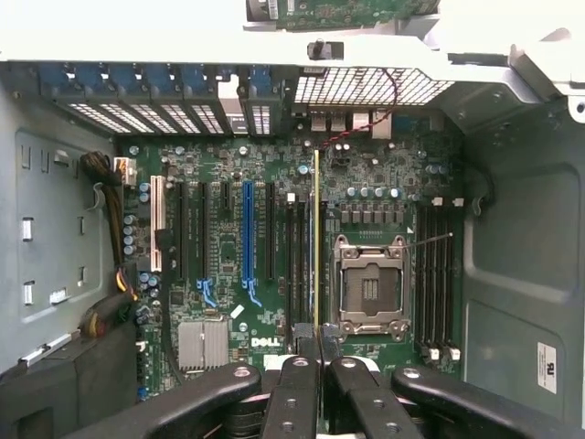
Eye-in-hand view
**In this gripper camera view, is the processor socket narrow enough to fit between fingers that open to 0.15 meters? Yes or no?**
yes

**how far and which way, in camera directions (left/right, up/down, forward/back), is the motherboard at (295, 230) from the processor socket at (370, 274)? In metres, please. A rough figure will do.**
0.07 left, 0.04 up, 0.00 back

